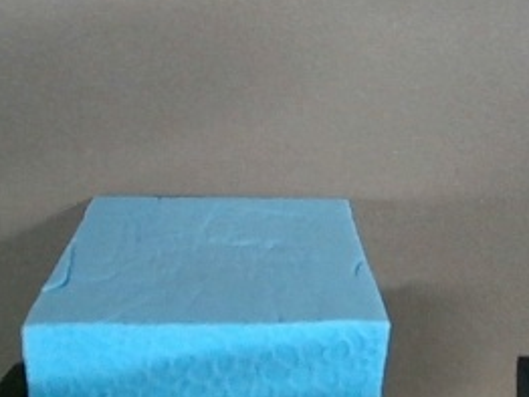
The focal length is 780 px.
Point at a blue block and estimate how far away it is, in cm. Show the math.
Location: (206, 333)
Endpoints: (29, 383), (380, 383)
Size in the image = 380 − 29 = 351 px
Real size ≈ 5.6 cm
Distance = focal length × real size / size in the image = 780 × 5.6 / 351 = 12.4 cm
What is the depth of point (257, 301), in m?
0.131
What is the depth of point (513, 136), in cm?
18.5
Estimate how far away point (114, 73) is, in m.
0.171
